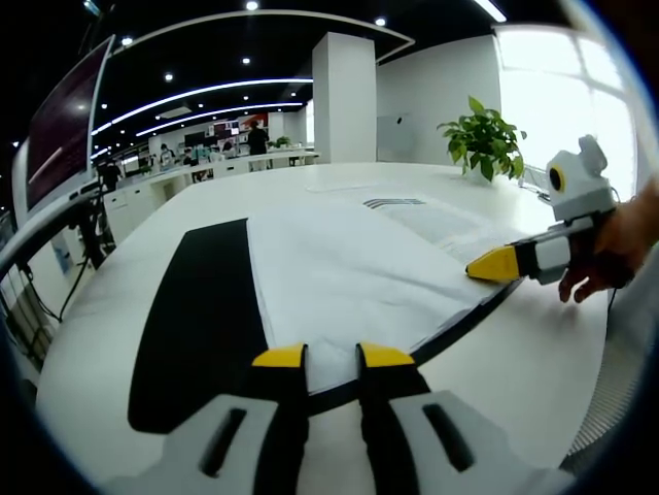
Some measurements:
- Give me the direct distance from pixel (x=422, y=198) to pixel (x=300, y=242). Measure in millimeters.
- 284mm.
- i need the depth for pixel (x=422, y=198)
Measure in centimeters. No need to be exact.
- 40cm.
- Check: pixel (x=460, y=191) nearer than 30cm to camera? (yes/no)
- No.
